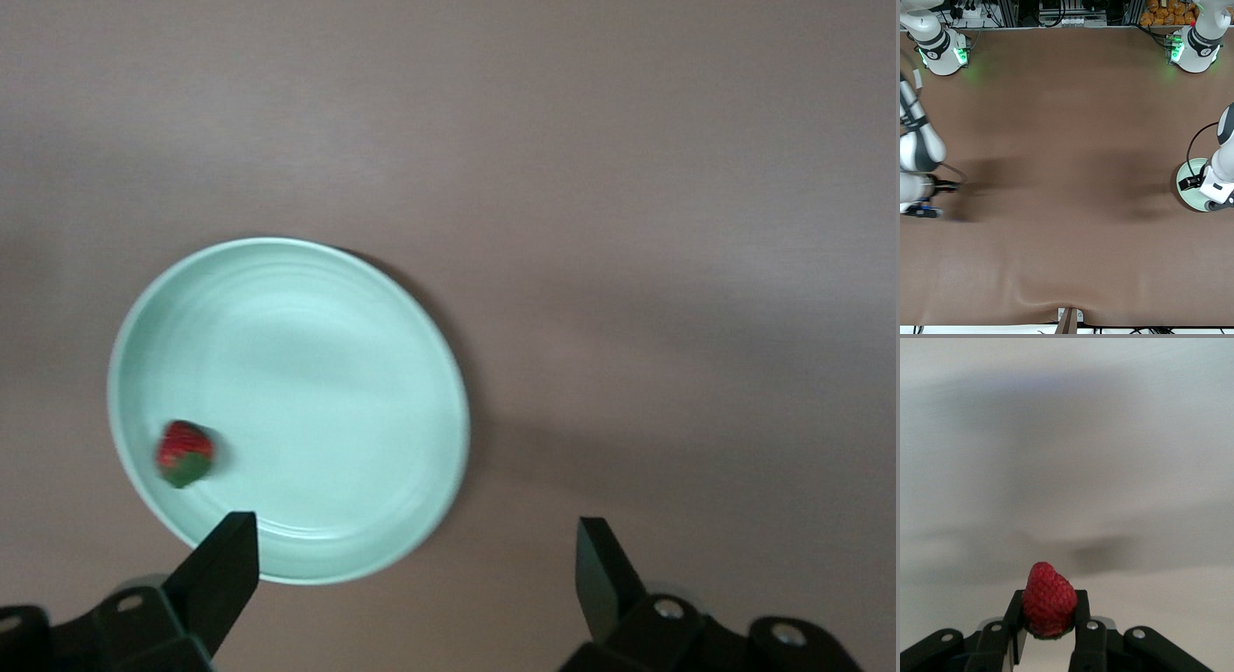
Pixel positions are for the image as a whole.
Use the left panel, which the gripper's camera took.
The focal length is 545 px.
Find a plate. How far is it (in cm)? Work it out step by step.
Position in the image: (316, 399)
Edge pixels: (119, 331), (458, 485)
Size in the image = √((458 - 119)² + (485 - 331)²) = 372 px
Real size ≈ 20.1 cm
Depth = focal length × real size / size in the image = 545 × 20.1 / 372 = 29.4 cm
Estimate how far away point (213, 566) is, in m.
0.123
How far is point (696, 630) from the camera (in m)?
0.098
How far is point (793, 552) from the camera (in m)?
0.312
